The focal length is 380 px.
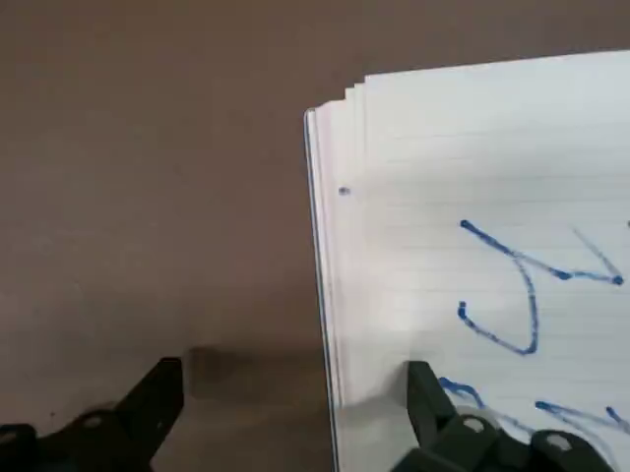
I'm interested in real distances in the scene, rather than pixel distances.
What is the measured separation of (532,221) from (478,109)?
0.04m

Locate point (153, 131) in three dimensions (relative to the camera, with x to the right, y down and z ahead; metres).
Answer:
(-0.065, -0.044, 0.152)

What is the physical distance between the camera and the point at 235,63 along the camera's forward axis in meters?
0.15

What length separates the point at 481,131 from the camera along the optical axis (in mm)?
135

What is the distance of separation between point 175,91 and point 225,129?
0.03 meters

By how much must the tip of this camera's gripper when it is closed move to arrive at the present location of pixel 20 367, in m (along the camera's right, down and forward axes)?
(-0.117, 0.003, 0.004)

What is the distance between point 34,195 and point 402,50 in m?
0.16

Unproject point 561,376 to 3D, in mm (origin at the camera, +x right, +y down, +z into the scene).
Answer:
(88, 49, 136)

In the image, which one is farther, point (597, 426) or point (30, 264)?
point (30, 264)

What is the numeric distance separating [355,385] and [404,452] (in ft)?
0.10

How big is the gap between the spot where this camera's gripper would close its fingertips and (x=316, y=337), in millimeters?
17

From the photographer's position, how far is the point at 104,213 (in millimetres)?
155

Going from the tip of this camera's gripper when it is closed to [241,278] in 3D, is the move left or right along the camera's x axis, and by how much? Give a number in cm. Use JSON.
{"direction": "left", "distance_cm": 2.1}

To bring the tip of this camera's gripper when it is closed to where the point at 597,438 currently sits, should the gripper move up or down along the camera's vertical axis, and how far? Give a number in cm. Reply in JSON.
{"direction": "down", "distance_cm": 2.0}

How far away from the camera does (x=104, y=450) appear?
0.08m

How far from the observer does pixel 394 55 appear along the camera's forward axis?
0.14 meters

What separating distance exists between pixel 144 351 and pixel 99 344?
0.76 inches

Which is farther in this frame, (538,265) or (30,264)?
(30,264)

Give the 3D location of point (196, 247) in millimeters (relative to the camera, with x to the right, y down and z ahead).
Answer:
(-48, 2, 152)

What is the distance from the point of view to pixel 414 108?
13.7 centimetres

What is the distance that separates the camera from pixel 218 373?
0.505 feet

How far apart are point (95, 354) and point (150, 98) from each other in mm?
107

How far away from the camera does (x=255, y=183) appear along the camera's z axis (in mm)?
149

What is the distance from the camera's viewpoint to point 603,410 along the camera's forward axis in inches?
5.34
